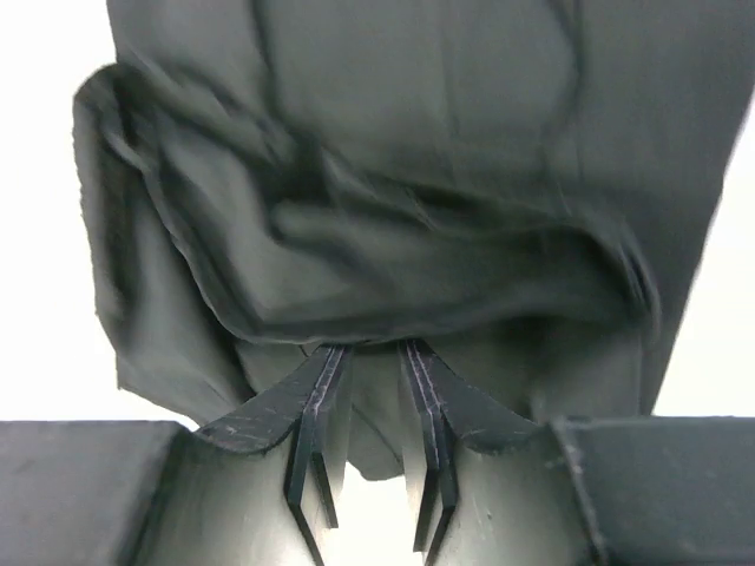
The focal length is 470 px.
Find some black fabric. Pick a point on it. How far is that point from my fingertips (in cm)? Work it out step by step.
Where the fingertips would meet: at (365, 340), depth ≈ 14.9 cm
Black fabric: at (480, 177), depth ≈ 16.4 cm
Ahead = object depth − fingertip depth = 16.4 − 14.9 = 1.5 cm
Right of the fingertips ≈ 4.0 cm
Down from the fingertips ≈ -5.5 cm
Straight-line distance = √(ahead² + right² + down²) = √(1.5² + 4.0² + (-5.5)²) = 7.0 cm
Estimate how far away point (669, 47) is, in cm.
13.8
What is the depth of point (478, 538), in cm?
5.6
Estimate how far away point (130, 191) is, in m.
0.200
